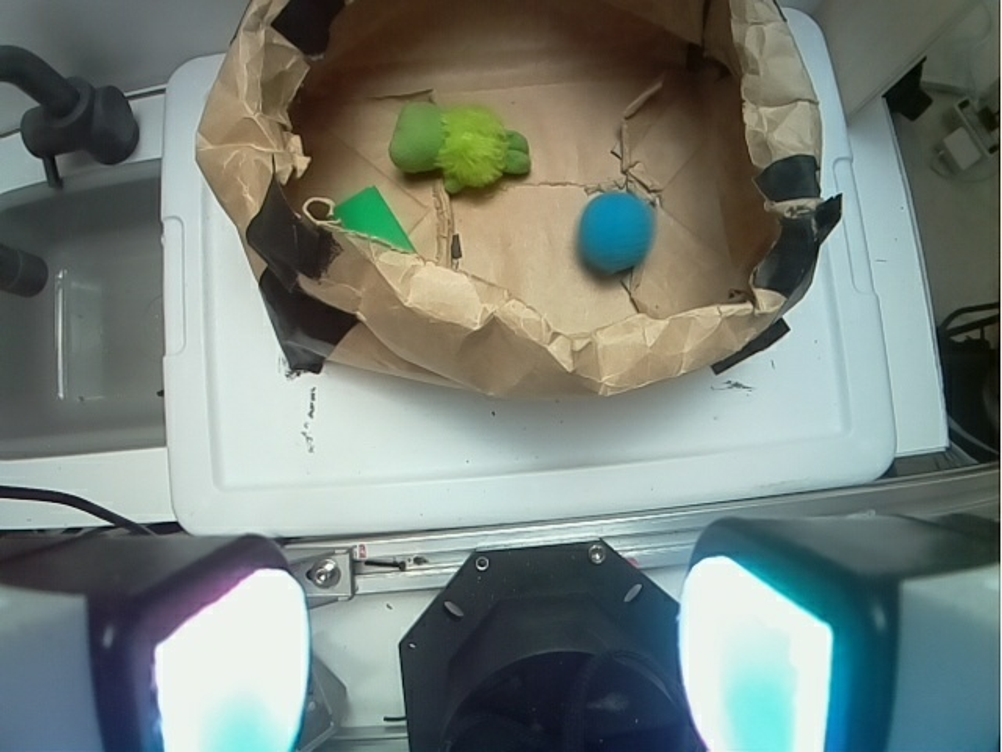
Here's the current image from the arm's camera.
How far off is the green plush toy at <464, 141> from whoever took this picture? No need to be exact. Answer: ~27 centimeters.
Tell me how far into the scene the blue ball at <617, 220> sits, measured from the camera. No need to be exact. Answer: ~27 centimeters.
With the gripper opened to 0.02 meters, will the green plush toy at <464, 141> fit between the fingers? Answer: No.
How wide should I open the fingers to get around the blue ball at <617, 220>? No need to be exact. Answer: ~4 centimeters.
